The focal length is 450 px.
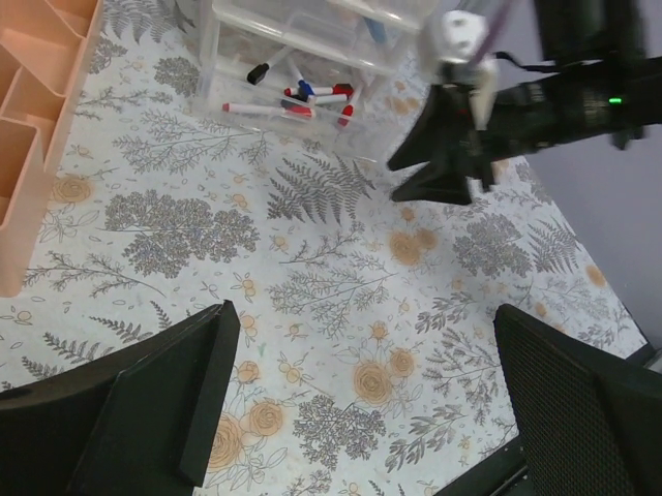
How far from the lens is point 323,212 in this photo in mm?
496

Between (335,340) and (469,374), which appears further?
(469,374)

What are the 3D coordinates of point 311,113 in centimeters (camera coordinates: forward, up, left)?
(54.7, 16.4, 2.2)

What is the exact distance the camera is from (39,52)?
0.418 meters

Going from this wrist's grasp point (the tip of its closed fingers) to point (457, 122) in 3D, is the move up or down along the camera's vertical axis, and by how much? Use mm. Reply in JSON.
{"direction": "up", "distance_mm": 115}

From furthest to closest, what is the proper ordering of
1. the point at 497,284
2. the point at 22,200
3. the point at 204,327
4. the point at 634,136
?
the point at 497,284
the point at 634,136
the point at 22,200
the point at 204,327

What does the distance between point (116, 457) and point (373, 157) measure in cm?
53.3

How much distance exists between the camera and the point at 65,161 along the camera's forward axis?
1.317 feet

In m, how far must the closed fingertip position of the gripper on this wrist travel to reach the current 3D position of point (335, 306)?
0.292

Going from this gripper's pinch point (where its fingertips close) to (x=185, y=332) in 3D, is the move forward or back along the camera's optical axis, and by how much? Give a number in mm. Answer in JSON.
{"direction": "back", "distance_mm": 34}

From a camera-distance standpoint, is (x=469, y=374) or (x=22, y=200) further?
(x=469, y=374)

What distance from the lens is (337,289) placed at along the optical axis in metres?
0.449

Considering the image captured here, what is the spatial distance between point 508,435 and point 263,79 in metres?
0.500

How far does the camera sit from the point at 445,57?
0.912ft

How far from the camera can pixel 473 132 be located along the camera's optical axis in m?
0.327

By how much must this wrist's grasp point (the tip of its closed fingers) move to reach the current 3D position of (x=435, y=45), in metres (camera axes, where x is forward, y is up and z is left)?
(0.134, 0.151, -0.057)

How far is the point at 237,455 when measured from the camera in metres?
0.334

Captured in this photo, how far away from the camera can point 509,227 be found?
24.95 inches

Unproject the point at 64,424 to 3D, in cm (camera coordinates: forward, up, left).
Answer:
(6.9, -2.6, 3.9)

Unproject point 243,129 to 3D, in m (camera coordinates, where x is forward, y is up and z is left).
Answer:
(0.510, 0.133, 0.097)

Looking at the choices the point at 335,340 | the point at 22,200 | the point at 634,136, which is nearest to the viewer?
the point at 22,200

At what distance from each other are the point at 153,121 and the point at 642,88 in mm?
427

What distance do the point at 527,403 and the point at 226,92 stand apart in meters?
0.502

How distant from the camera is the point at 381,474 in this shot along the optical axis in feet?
1.208

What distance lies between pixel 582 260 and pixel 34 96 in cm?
71.9

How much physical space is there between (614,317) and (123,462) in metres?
0.723

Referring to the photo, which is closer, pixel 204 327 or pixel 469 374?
pixel 204 327
